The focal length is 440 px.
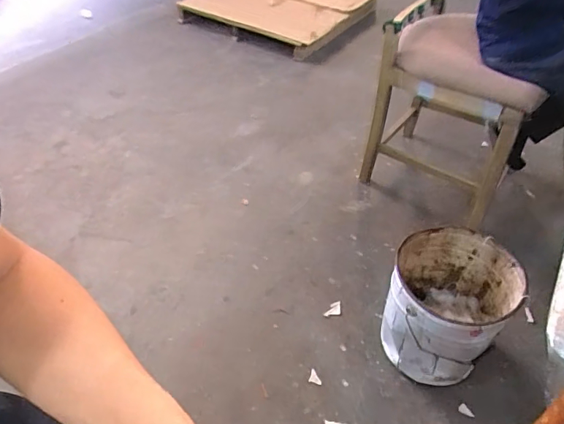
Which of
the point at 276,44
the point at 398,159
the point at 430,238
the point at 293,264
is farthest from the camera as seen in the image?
the point at 276,44

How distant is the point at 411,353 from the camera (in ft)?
3.866

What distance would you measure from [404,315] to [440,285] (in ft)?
0.832

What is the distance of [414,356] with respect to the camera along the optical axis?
3.874ft

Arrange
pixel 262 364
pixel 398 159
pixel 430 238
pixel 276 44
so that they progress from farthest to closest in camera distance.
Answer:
1. pixel 276 44
2. pixel 398 159
3. pixel 262 364
4. pixel 430 238

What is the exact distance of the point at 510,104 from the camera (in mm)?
1267

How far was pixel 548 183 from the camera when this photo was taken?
170.0 centimetres

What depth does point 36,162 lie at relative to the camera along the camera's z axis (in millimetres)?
1947

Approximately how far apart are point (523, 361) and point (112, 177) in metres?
1.624

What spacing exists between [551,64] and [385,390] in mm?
998

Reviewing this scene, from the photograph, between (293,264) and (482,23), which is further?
(293,264)

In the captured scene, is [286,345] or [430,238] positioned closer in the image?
[430,238]

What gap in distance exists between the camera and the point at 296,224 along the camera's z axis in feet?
5.490

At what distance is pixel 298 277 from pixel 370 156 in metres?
0.611

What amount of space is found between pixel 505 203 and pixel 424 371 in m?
0.805

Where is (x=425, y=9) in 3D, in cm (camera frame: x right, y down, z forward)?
(48.3, -67.9, 147.1)

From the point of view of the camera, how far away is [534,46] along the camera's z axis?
47.25 inches

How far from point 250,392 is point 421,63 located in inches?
43.73

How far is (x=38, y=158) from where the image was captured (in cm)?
196.2

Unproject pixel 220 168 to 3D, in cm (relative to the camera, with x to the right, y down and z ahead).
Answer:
(-27.0, -19.0, 191.4)

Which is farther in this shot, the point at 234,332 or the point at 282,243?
the point at 282,243

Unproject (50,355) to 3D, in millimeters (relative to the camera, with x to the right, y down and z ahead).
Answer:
(-165, 102, 311)

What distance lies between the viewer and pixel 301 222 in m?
1.674
